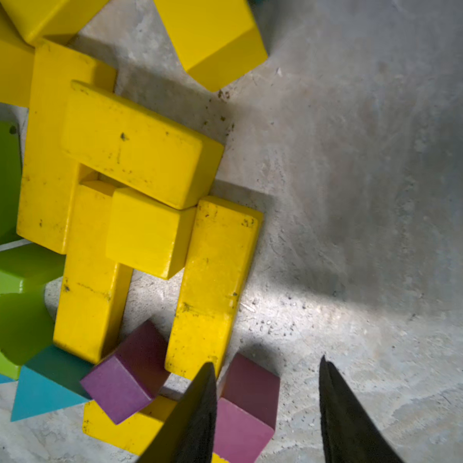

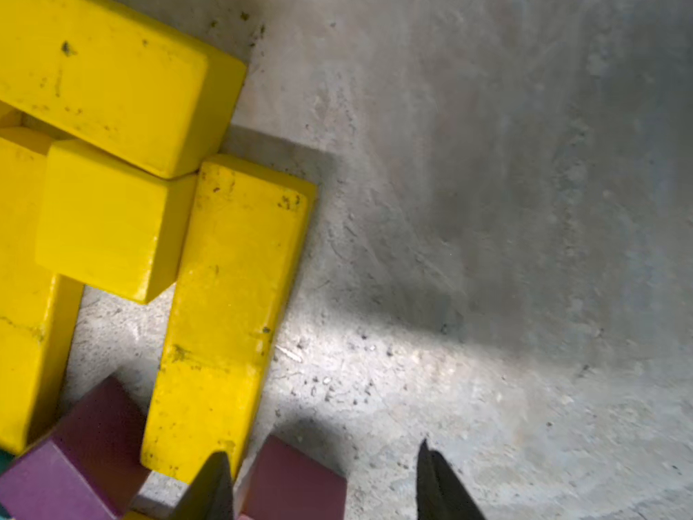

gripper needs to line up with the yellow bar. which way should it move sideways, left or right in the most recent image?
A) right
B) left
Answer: B
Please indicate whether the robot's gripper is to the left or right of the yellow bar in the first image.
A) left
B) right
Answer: B
